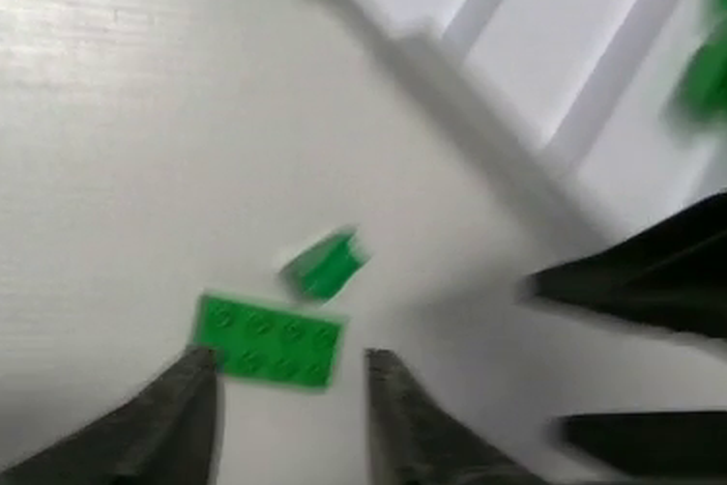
> Moving forward 18 centimeters, would the gripper's fingertips stop short of the green lego @ (269, 344)?
no
> Name the horizontal side of the green lego @ (269, 344), as seen in the picture, where the gripper is.
right
